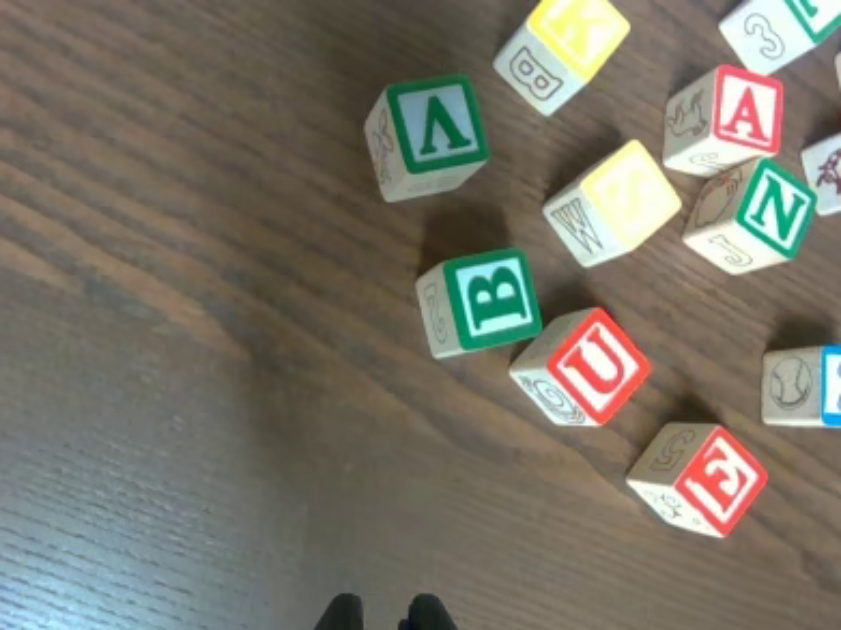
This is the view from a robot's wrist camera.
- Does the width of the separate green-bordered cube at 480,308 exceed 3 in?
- no
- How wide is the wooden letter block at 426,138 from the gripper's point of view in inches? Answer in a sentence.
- That'd be about 1.5 in.
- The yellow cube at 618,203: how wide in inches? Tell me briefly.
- Somewhere near 1.6 in.
